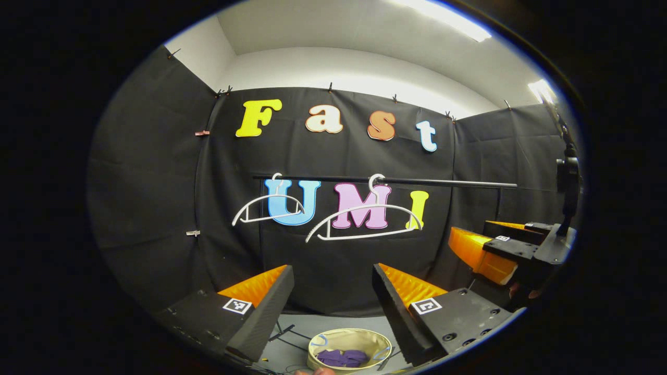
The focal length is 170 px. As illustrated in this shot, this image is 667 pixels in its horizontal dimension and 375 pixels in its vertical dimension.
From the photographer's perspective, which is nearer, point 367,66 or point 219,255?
point 219,255

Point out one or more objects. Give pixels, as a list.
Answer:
- round beige fabric hamper [359, 337]

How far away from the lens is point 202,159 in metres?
0.842

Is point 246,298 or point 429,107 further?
point 429,107

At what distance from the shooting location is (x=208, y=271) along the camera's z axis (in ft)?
2.634

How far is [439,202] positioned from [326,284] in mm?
1014

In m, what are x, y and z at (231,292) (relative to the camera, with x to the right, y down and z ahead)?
(-0.071, 0.081, 0.078)

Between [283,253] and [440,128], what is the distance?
4.977 feet

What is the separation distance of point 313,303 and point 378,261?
1.964ft

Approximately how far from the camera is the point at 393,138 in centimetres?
102.0

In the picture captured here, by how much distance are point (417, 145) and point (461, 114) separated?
0.727m

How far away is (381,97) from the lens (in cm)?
101.4

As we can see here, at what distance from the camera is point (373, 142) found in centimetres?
101.3

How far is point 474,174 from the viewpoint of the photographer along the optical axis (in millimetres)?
870

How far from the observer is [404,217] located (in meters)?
1.009

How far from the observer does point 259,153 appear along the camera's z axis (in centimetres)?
93.8

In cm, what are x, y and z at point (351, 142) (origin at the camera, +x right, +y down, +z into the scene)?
(11.7, -33.8, 100.2)
